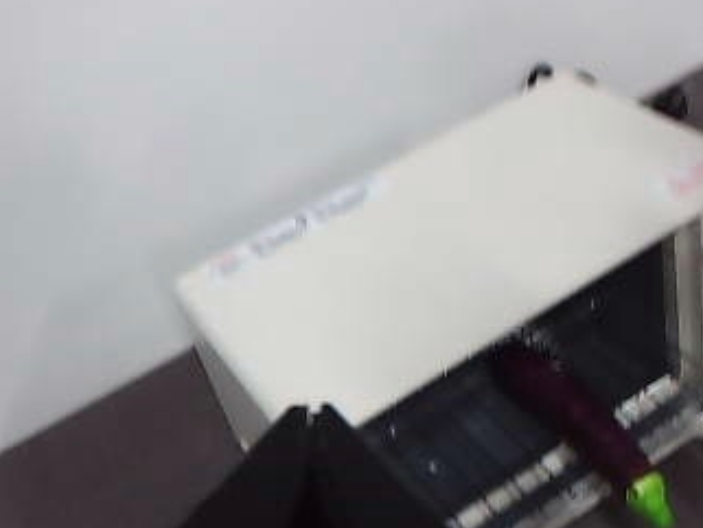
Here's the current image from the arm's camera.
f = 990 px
**Question:** Does the surface at (548,491) or the surface at (283,75) sit farther from the camera? Reply in plain English.
**Answer:** The surface at (283,75) is further.

**Question:** Give an estimate of the distance between the oven located at (447,250) and the surface at (318,266). [inches] Reply in plain English.
**Answer:** 3.5 inches or so.

**Question:** Measure the surface at (515,185) to the surface at (47,364), straight line. [inches] Reply in plain English.
**Answer:** Estimated: 18.4 inches.

**Question:** From where the camera sits, does the surface at (546,58) lie nearer than the surface at (318,266)? Yes or no?
**Answer:** No

**Question:** Which sits in front relative to the camera, the surface at (47,364) or the surface at (283,331)? Reply in plain English.
**Answer:** It's the surface at (283,331).

**Question:** Where along the depth axis is the oven located at (447,250), counting from the camera? [inches] Reply in plain English.
**Answer:** About 26.1 inches.

